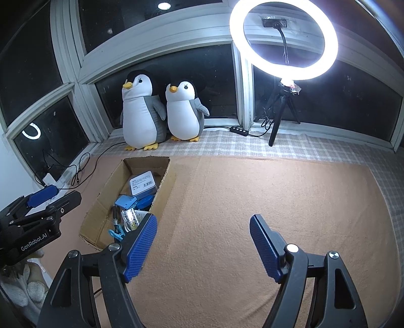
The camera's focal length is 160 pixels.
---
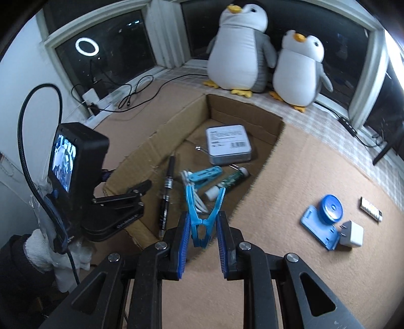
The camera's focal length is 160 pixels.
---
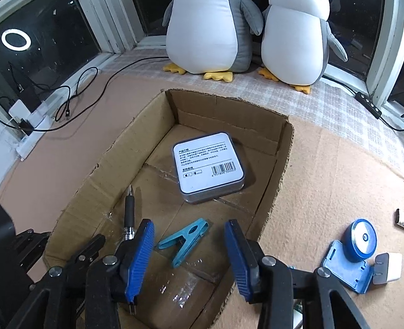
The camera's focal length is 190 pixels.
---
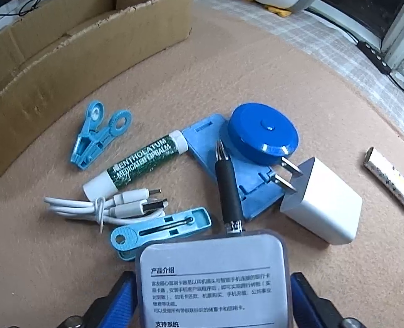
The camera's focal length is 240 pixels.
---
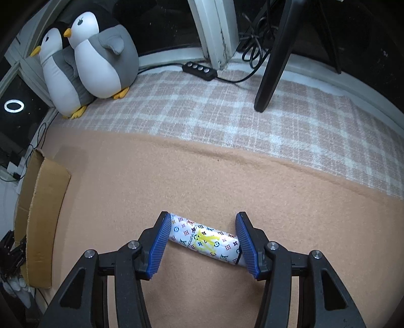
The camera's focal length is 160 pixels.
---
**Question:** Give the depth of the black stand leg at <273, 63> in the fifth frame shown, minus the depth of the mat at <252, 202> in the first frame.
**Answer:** -8.4 inches

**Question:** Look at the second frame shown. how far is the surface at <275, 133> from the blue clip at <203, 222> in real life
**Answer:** ~8.2 inches

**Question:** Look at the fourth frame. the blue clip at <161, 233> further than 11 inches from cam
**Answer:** No

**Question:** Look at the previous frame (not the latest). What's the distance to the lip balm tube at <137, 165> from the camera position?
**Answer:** ~5.4 inches

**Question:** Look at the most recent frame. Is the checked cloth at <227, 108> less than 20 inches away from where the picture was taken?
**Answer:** Yes

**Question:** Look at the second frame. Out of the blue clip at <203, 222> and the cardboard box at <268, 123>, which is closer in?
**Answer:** The blue clip

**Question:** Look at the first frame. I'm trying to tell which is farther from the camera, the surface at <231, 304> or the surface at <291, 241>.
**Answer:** The surface at <291, 241>

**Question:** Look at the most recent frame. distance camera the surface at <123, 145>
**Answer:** ~7.4 inches

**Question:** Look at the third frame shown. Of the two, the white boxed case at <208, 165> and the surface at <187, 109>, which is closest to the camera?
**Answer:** The white boxed case at <208, 165>

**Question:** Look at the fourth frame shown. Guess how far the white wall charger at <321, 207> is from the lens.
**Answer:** ~4.5 inches

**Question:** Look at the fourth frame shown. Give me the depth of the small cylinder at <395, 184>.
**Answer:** ~5.8 inches

